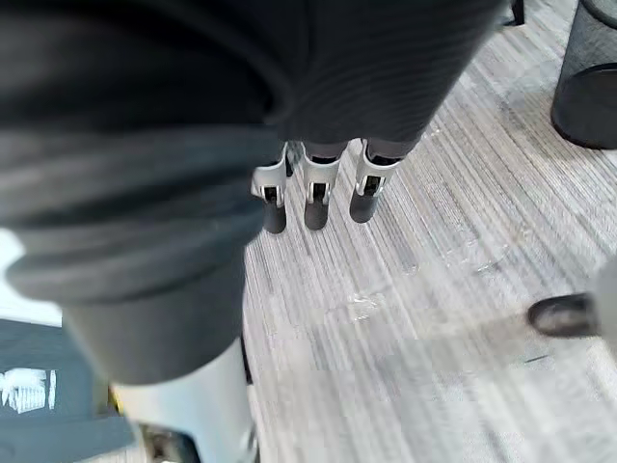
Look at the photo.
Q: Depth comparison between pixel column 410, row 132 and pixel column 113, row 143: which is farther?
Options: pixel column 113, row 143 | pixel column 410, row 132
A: pixel column 410, row 132
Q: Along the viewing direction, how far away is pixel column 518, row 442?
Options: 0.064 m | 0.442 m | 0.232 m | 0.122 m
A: 0.442 m
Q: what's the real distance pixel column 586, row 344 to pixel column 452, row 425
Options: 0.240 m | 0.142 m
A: 0.240 m
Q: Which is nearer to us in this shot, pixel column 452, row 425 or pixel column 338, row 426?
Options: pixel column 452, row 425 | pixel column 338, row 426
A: pixel column 452, row 425
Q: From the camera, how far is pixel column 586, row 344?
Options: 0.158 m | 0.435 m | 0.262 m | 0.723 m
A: 0.435 m
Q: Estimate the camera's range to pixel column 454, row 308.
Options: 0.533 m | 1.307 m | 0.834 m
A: 0.533 m
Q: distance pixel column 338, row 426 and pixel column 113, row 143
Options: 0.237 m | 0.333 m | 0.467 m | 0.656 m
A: 0.656 m
